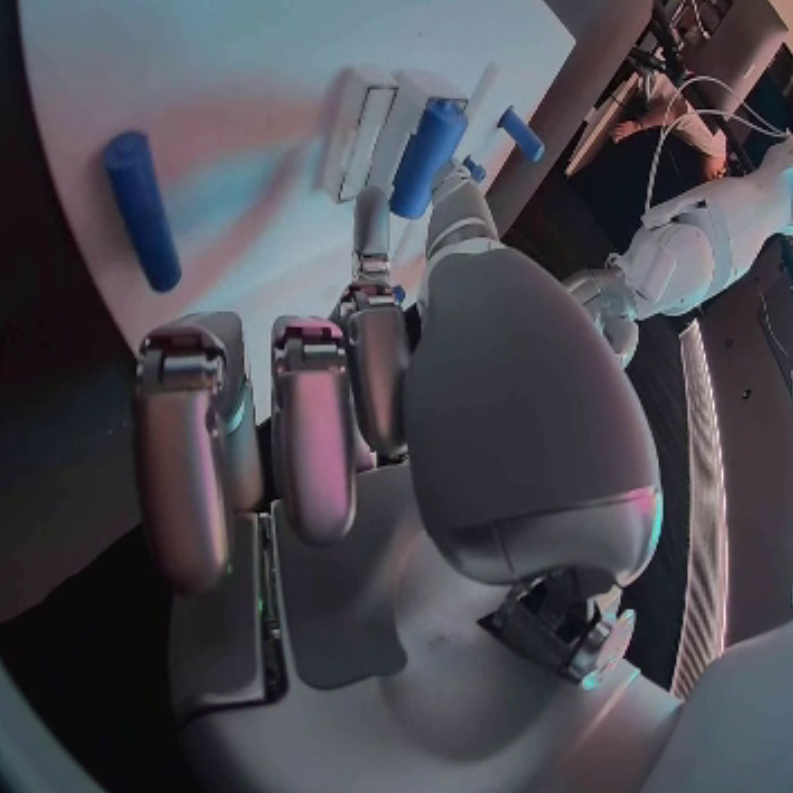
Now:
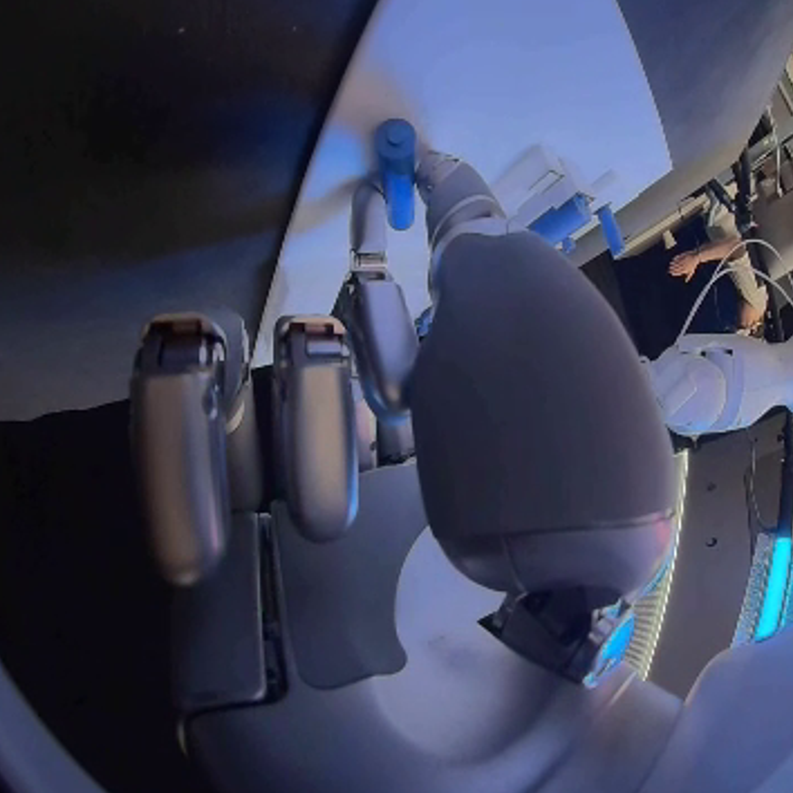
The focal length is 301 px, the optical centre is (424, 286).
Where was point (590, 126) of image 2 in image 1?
[413, 12]
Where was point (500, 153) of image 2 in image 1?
[299, 102]
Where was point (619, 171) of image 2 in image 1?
[502, 61]
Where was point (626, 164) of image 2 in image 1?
[507, 50]
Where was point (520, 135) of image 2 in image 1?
[309, 66]
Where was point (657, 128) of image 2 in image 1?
out of view
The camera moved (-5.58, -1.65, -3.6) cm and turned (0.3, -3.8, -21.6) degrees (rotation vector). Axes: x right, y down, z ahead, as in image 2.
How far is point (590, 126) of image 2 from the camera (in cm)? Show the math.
Match in image 1: (413, 12)
Lens distortion: too large to triangulate
Estimated depth ≈ 14.6 cm
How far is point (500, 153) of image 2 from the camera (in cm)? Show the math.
Match in image 1: (299, 102)
Lens distortion: too large to triangulate
Estimated depth ≈ 14.2 cm
